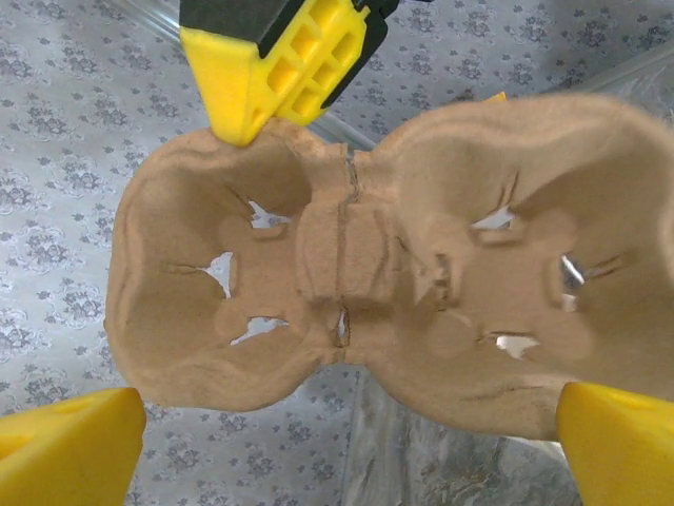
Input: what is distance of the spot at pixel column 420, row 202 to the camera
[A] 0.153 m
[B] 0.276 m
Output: A
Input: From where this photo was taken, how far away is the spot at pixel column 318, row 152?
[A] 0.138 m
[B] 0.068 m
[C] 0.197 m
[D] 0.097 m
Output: A
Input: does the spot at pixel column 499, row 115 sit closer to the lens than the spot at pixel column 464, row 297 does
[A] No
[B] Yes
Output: B
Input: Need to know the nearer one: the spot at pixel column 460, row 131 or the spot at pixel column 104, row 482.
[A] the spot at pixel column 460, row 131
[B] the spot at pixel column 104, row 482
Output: B
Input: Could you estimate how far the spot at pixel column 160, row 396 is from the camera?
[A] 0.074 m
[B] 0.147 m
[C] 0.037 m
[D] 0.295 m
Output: B
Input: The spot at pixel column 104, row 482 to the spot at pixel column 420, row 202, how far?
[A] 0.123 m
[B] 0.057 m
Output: A
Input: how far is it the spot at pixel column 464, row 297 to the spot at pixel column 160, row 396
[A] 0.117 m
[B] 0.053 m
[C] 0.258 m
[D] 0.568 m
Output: A
